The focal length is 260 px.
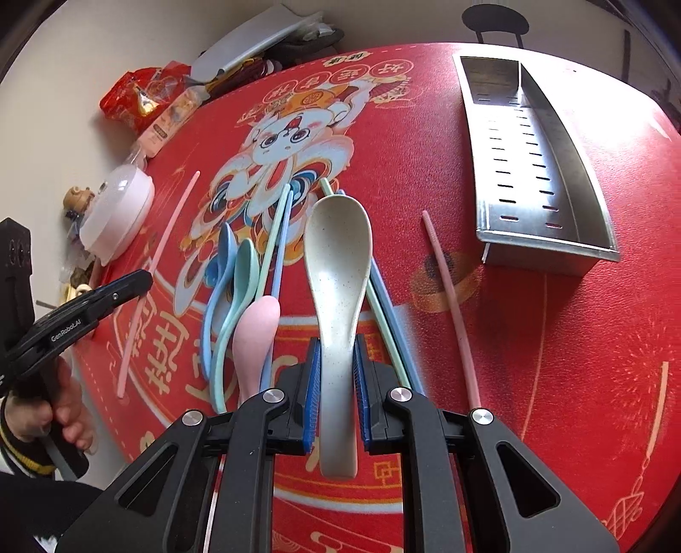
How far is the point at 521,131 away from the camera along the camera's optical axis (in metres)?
0.178

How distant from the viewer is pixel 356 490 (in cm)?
12.6

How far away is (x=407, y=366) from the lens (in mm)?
145

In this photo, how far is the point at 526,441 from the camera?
10.1 cm

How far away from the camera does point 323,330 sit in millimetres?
120

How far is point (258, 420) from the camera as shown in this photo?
0.218ft

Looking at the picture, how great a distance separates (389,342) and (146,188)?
0.511 meters

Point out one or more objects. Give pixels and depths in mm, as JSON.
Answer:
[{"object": "speckled white spoon", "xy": [338, 264], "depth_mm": 134}]

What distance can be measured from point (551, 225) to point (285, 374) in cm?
19.9

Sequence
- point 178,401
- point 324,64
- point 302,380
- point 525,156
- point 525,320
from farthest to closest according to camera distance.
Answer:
point 324,64, point 178,401, point 525,156, point 525,320, point 302,380

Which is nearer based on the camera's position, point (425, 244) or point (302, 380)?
point (302, 380)

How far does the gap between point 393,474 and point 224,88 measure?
1007mm

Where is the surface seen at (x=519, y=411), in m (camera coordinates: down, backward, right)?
(0.074, -0.111, 0.107)

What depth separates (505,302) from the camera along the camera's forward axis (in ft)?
0.458

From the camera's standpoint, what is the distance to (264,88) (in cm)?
44.8

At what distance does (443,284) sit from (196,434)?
6.03 inches

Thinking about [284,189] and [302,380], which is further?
[284,189]

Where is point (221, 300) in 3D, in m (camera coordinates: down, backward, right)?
(0.015, -0.230, -0.107)
